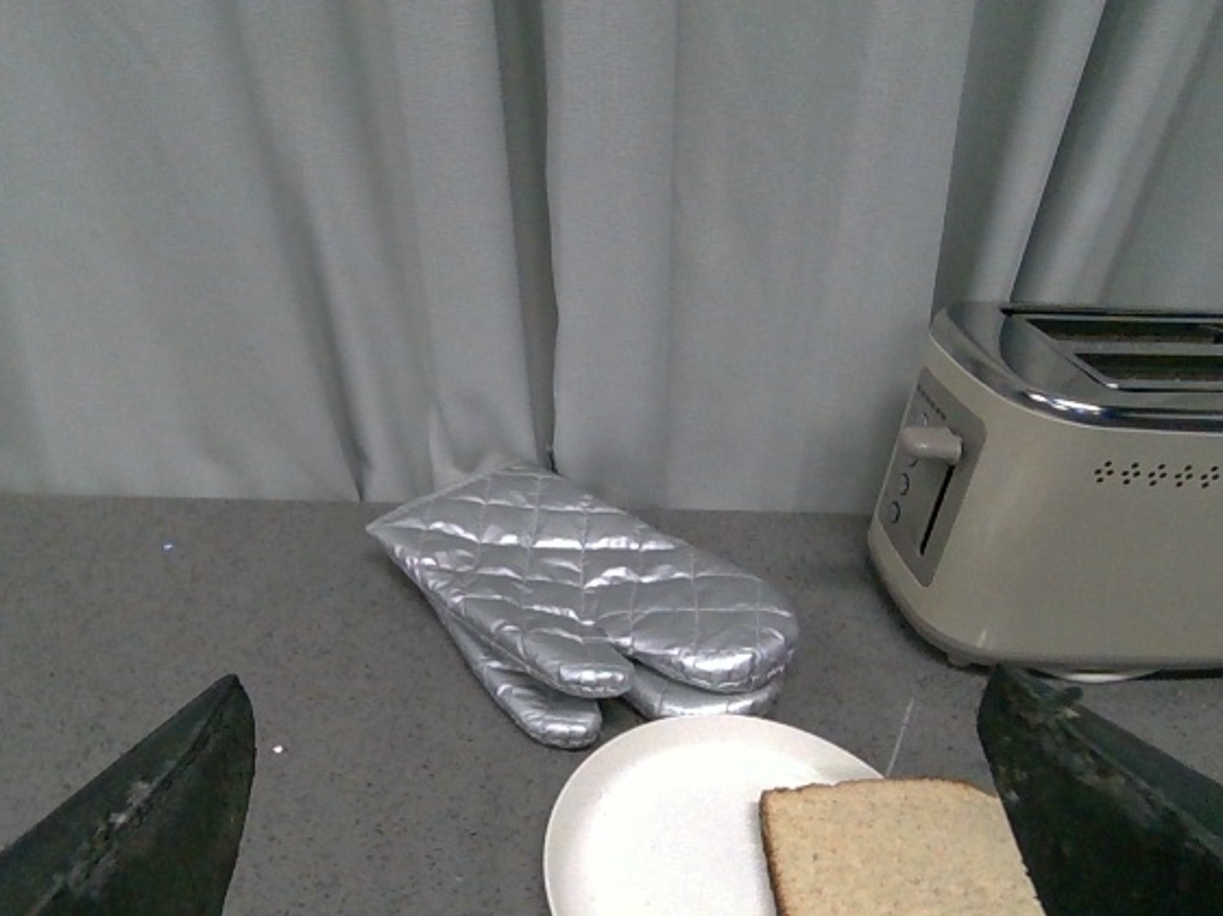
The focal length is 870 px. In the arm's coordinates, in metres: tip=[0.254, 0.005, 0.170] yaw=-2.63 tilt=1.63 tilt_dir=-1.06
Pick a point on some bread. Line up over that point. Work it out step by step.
Bread: pixel (910, 910)
Spot straight below the gripper: below the image
Offset right in the image ≈ 0.163 m
Offset up in the image ≈ 0.178 m
Image right, in the arm's axes = (cos(yaw), sin(yaw)) = (cos(-2.63), sin(-2.63)) = (-0.872, -0.490)
Image up, in the arm's axes = (-sin(yaw), cos(yaw)) = (0.490, -0.872)
Move = offset right × image right + offset up × image up = 0.163 × (-0.872, -0.490) + 0.178 × (0.490, -0.872) = (-0.055, -0.235) m
Target = tip + move = (0.254, 0.005) + (-0.055, -0.235) = (0.199, -0.230) m
Distance to move = √((-0.055)² + (-0.235)²) = 0.241 m
Lined up before moving (within 0.02 m)? 0.241 ≥ 0.02, so no
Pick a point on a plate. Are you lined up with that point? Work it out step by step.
Plate: pixel (659, 893)
Spot straight below the gripper: below the image
Offset right in the image ≈ 0.059 m
Offset up in the image ≈ 0.202 m
Image right, in the arm's axes = (cos(yaw), sin(yaw)) = (cos(-2.63), sin(-2.63)) = (-0.872, -0.490)
Image up, in the arm's axes = (-sin(yaw), cos(yaw)) = (0.490, -0.872)
Move = offset right × image right + offset up × image up = 0.059 × (-0.872, -0.490) + 0.202 × (0.490, -0.872) = (0.048, -0.205) m
Target = tip + move = (0.254, 0.005) + (0.048, -0.205) = (0.302, -0.200) m
Distance to move = √(0.048² + (-0.205)²) = 0.211 m
Lined up (within 0.02 m)? 0.211 ≥ 0.02, so no
